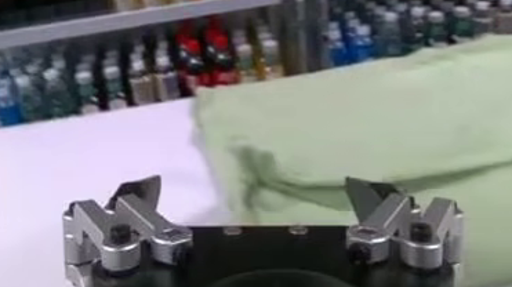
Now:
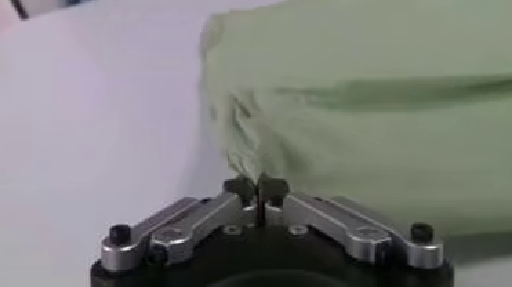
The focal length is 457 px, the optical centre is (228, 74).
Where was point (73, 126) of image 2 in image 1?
out of view
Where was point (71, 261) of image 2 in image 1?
out of view
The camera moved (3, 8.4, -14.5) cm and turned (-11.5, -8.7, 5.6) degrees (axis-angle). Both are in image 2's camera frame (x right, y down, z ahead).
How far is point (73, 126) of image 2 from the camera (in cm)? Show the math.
In image 1: out of view, so can't triangulate
Depth ≈ 41.2 cm
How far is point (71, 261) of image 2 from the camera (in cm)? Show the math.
In image 1: out of view, so can't triangulate
Depth ≈ 29.0 cm
